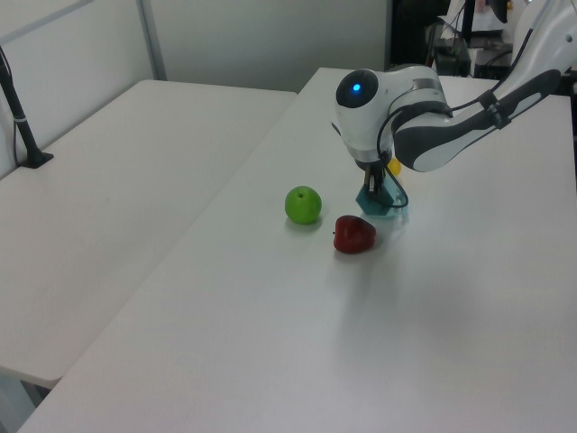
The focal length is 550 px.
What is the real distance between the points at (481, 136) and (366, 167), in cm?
24.8
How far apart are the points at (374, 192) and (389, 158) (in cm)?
7.5
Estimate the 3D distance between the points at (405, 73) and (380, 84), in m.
0.056
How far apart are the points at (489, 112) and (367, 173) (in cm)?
30.5
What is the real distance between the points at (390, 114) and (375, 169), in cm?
16.5
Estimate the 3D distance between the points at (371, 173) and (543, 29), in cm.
39.5
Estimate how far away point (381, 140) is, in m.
0.953
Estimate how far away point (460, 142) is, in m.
0.841
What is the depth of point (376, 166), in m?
1.037
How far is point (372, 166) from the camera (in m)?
1.036
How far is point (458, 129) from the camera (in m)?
0.827
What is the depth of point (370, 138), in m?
0.932
